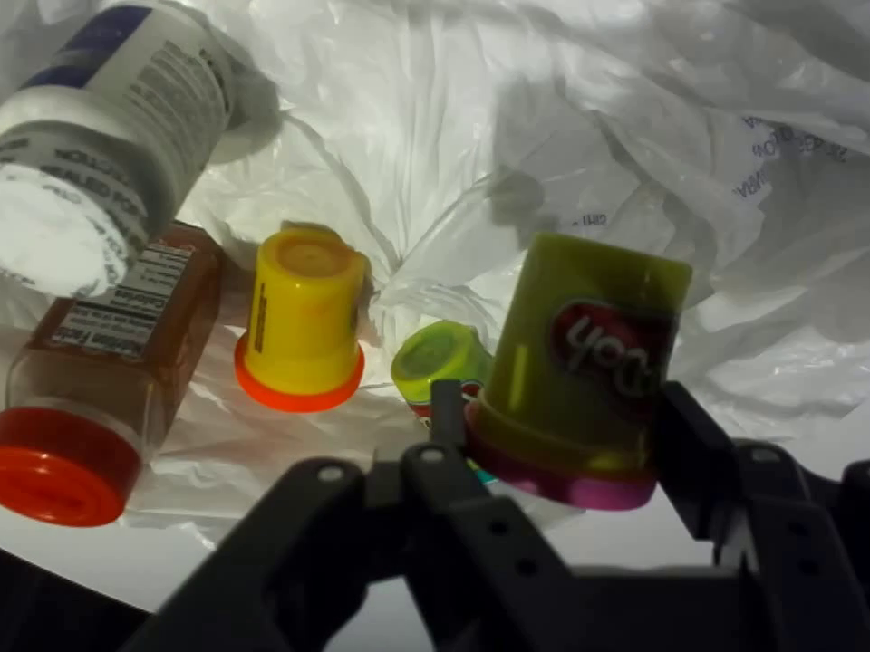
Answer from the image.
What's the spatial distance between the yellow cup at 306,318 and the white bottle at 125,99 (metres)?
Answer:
It's about 0.092 m.
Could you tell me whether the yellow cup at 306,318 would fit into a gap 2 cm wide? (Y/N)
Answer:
N
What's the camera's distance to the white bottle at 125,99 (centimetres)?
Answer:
Its depth is about 16.5 cm.
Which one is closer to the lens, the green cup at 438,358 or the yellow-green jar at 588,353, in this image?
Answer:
I'd say the yellow-green jar.
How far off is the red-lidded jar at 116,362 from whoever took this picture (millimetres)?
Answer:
Maybe 207 mm.
